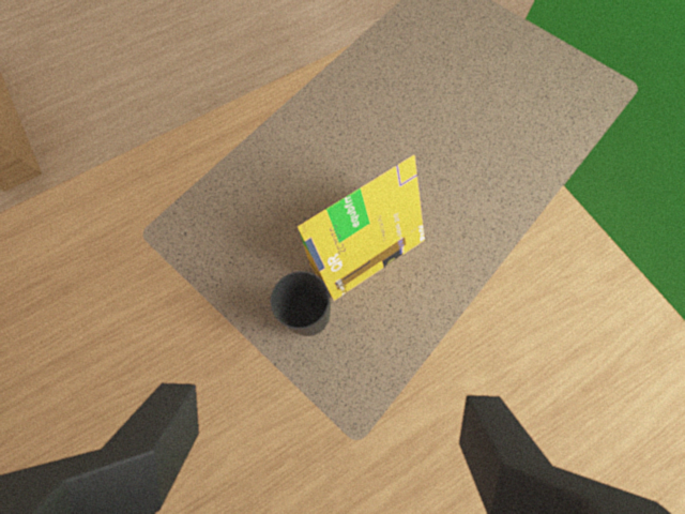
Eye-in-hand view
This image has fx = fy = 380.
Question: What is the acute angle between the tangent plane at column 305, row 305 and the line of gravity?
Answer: Approx. 90 deg

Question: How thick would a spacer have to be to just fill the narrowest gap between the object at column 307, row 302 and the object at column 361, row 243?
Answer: Approx. 7mm

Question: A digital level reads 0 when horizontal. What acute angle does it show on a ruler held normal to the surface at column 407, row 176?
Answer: Approx. 24 deg

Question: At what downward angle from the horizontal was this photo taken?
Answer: Approx. 72 deg

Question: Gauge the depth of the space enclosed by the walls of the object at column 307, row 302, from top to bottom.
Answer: Approx. 67mm

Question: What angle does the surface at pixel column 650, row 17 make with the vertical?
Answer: Approx. 0 deg

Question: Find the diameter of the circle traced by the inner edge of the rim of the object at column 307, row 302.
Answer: Approx. 46mm

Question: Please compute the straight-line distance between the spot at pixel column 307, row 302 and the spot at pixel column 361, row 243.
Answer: Approx. 81mm

